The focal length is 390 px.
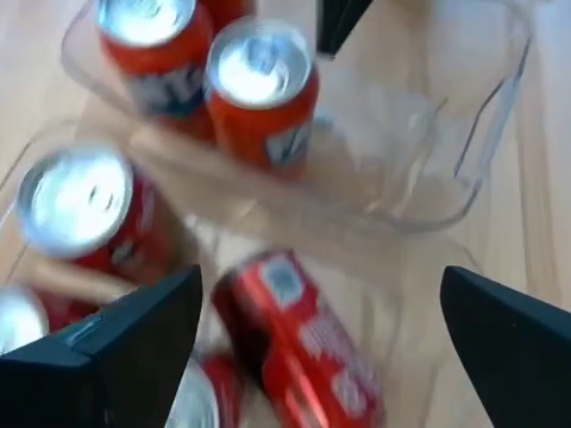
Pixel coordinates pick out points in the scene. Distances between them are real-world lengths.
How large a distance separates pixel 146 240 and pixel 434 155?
0.238 m

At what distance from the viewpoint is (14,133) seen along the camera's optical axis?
315mm

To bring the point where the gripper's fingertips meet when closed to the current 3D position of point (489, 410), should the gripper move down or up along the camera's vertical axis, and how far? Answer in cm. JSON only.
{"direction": "down", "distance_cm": 2.3}

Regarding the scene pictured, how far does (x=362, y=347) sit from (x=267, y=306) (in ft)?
0.326

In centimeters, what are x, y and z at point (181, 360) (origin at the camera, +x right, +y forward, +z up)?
(-2.5, 9.1, -3.5)

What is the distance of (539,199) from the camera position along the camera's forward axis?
30.7cm

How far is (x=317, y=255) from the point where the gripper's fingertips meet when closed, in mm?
183

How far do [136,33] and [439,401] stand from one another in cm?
29.3

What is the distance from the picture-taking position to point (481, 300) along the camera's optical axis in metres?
0.086

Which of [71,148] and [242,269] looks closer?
[71,148]

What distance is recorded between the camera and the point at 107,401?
0.200 feet

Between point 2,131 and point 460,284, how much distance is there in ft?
1.206

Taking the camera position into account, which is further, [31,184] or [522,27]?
[522,27]

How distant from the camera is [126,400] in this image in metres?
0.067

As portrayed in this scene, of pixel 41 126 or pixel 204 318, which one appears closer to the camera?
pixel 204 318

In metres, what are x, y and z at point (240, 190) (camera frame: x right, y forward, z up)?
(-0.035, 0.305, 0.018)

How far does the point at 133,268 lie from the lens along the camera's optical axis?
0.193 metres

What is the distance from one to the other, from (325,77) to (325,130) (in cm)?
5.1

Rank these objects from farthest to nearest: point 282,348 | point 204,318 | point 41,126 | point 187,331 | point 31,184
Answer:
point 41,126, point 204,318, point 282,348, point 31,184, point 187,331

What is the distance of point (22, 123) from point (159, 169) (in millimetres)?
129

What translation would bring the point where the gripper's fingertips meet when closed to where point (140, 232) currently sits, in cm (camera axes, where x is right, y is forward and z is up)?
(-7.5, 7.1, 1.2)

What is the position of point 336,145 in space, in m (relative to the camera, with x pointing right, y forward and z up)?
(0.041, 0.318, 0.056)

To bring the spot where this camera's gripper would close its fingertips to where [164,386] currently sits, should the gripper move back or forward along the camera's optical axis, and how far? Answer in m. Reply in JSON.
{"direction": "back", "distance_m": 0.027}

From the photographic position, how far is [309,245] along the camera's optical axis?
29.3 cm

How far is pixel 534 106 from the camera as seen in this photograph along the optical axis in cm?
33.4

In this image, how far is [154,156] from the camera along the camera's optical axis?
0.312 metres

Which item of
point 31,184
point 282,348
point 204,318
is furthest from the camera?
point 204,318
